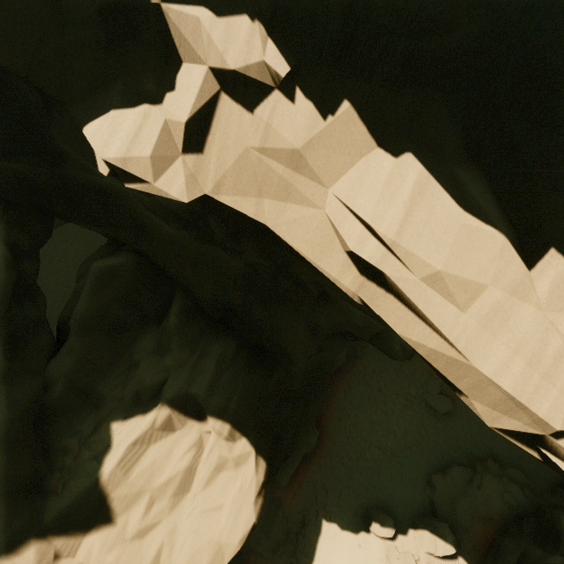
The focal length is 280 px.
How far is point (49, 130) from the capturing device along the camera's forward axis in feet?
20.0

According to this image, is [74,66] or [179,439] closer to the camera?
[74,66]

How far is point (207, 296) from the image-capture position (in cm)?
982

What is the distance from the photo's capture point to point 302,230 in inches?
201

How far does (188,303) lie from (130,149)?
659cm

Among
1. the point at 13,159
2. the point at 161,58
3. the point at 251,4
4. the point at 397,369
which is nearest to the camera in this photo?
the point at 251,4

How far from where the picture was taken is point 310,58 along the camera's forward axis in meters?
4.42

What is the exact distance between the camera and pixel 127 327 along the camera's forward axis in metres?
10.1

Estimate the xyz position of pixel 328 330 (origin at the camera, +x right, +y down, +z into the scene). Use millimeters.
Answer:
(1591, 1651, 9695)

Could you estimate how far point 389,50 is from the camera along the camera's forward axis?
155 inches

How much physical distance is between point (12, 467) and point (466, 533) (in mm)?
19814

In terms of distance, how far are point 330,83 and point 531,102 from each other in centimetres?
282

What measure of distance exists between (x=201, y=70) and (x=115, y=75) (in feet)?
5.16

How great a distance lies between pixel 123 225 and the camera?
9.51 m

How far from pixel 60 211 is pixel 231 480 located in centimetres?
1117

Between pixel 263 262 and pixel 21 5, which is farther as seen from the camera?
pixel 263 262

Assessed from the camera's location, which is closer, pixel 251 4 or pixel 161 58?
pixel 251 4

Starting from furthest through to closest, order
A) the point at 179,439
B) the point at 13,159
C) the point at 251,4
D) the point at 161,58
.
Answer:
the point at 179,439, the point at 13,159, the point at 161,58, the point at 251,4

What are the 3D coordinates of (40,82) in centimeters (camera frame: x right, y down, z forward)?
(-421, -349, 493)

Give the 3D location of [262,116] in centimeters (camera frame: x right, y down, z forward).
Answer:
(-33, -274, 467)

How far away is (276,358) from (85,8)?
11.3 m

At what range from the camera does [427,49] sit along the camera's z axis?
381cm

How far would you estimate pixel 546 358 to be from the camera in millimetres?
4477
